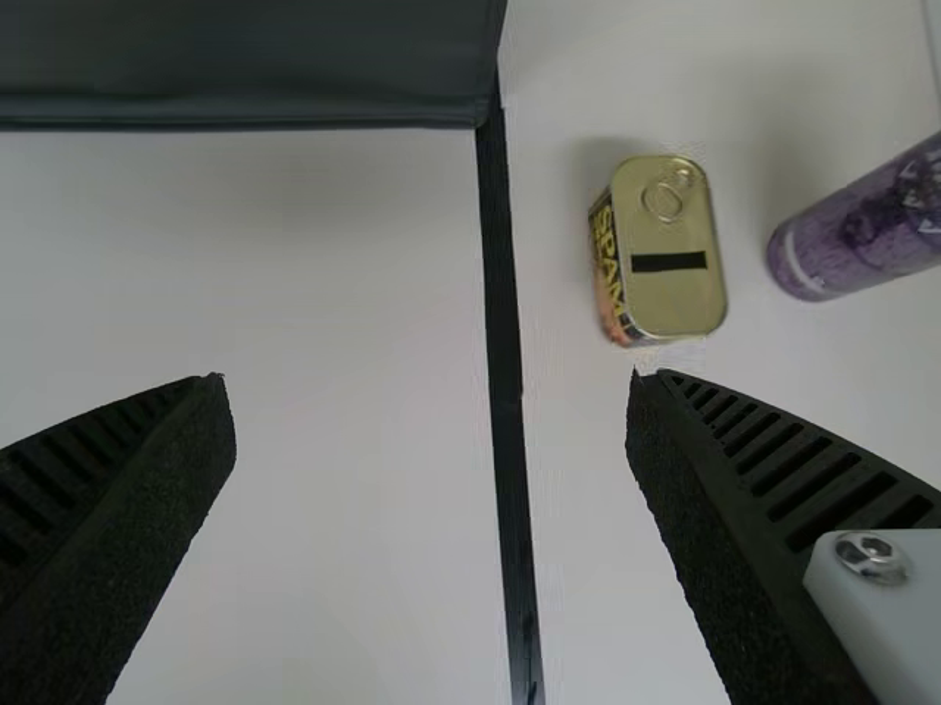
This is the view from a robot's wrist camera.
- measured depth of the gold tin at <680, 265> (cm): 30.8
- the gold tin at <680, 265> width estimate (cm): 6.5
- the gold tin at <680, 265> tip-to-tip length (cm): 10.1
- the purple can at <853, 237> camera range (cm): 29.4
